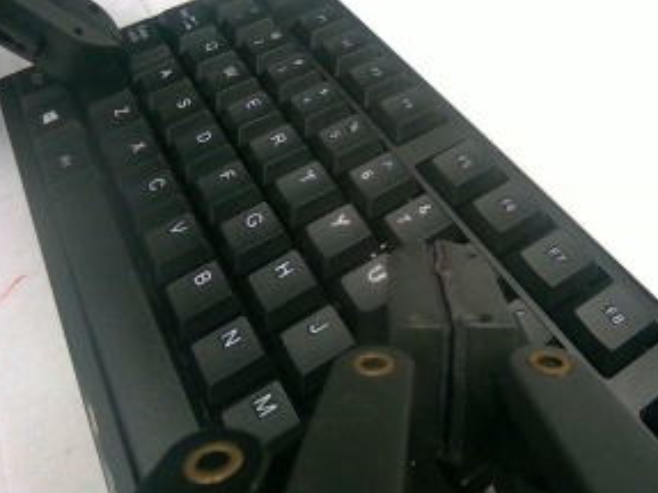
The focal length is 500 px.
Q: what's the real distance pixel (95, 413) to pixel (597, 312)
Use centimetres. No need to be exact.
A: 12 centimetres.
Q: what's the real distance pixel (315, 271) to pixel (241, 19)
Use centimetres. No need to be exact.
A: 11 centimetres.
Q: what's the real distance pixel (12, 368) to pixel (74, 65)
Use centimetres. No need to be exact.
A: 10 centimetres.
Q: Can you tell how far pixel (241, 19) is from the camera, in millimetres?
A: 191 millimetres.
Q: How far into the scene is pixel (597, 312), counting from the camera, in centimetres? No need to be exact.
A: 11 centimetres.
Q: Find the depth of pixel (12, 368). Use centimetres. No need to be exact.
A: 15 centimetres.
